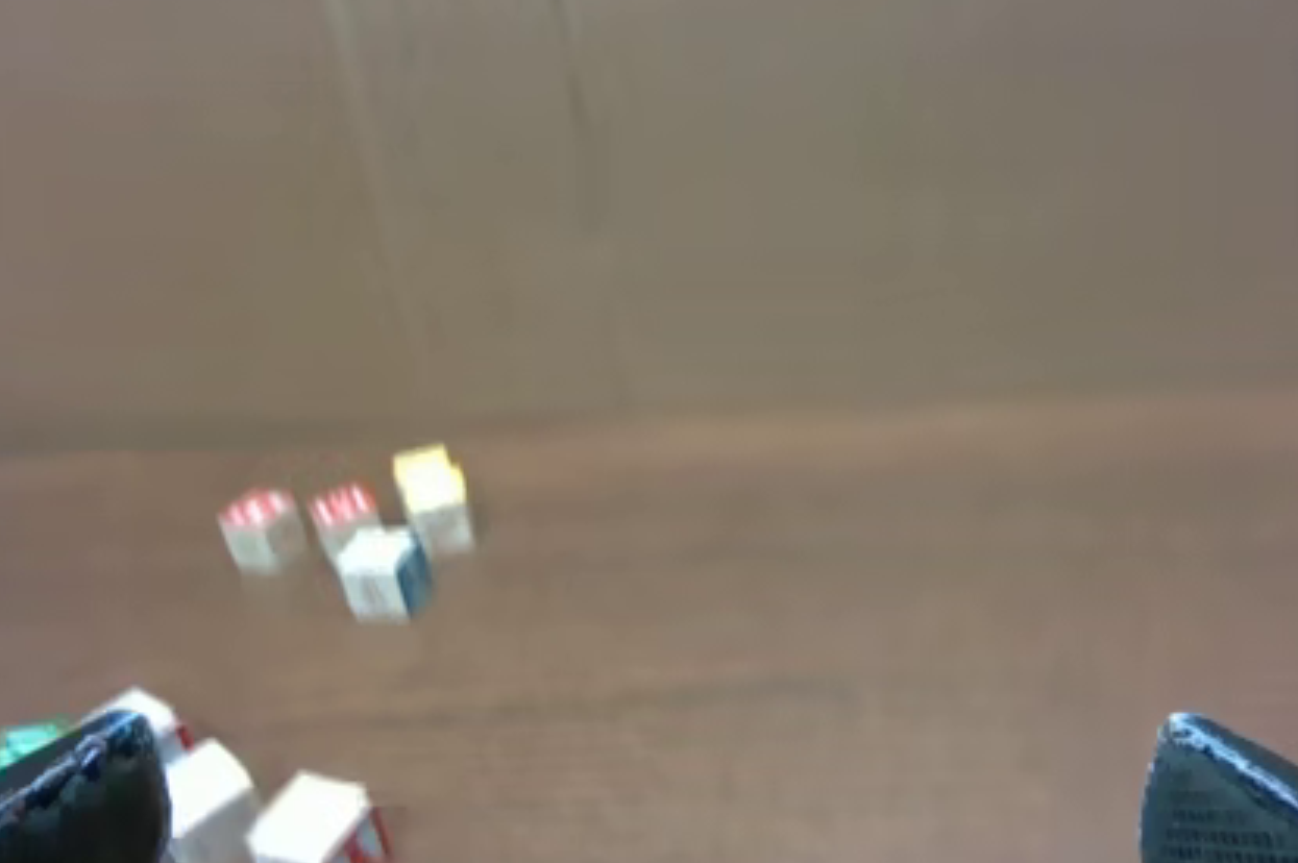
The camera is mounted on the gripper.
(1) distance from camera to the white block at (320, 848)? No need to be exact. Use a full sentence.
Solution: The white block at (320, 848) lies at roughly 13 inches from the camera.
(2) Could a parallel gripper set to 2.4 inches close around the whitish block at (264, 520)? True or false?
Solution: true
